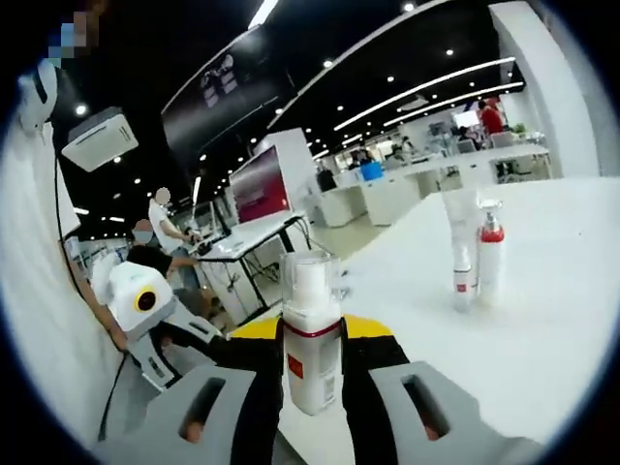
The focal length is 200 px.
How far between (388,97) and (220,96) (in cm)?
493.9

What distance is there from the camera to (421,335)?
0.26 metres

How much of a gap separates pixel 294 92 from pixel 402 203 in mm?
2615

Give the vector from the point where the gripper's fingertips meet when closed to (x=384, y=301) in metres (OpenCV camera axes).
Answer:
(0.135, 0.093, 0.253)

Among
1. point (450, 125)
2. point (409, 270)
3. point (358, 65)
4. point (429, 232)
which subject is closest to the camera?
point (409, 270)

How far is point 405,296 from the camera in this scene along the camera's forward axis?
36.7cm

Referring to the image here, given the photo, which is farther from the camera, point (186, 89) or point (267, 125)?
point (267, 125)

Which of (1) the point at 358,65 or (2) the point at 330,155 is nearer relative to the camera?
(1) the point at 358,65

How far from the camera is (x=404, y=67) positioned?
274.2 centimetres

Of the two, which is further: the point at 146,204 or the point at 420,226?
the point at 146,204

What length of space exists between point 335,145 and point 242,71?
4.83 metres

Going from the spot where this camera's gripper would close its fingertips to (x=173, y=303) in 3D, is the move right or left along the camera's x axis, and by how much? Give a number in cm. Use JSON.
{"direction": "left", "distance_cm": 16.3}

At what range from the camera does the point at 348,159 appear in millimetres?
4720

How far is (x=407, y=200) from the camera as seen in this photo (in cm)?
267.8

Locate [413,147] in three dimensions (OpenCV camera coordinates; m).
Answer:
(2.582, -2.072, 4.490)

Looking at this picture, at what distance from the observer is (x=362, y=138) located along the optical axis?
16.239ft

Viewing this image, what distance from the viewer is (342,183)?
347.4 centimetres

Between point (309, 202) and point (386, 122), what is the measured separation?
3061mm

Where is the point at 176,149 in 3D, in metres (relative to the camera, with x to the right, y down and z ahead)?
(-0.564, -0.331, 0.674)

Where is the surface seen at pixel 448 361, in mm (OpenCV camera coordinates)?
(183, 179, 186)

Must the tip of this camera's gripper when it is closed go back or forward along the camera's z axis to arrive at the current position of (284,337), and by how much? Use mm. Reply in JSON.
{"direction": "back", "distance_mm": 28}

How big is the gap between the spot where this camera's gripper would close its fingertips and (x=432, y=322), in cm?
25.7

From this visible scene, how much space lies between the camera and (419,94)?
395.5 cm

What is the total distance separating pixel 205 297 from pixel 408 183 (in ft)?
9.06

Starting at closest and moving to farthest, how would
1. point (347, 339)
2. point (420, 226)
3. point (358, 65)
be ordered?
point (347, 339)
point (420, 226)
point (358, 65)

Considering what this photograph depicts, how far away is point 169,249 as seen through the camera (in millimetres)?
1791

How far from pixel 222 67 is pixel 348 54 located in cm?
263.8
